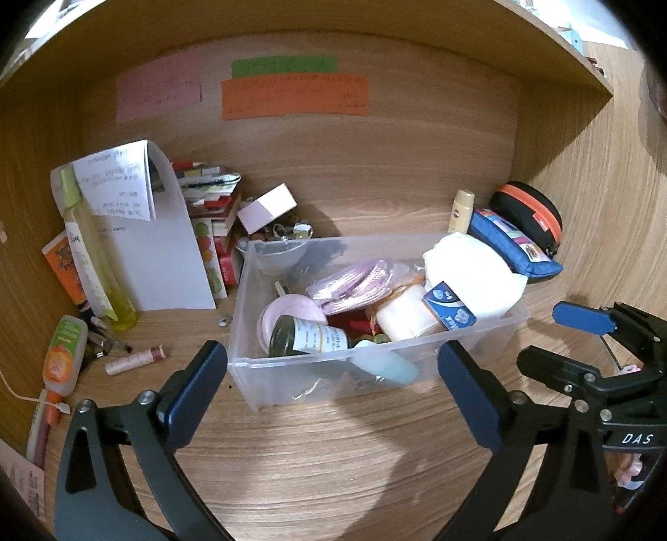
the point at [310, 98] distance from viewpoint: 0.300 m
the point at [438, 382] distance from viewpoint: 0.217 m
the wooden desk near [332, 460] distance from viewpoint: 0.159 m
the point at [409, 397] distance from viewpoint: 0.205 m
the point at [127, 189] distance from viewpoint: 0.162 m
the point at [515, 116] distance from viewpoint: 0.343 m
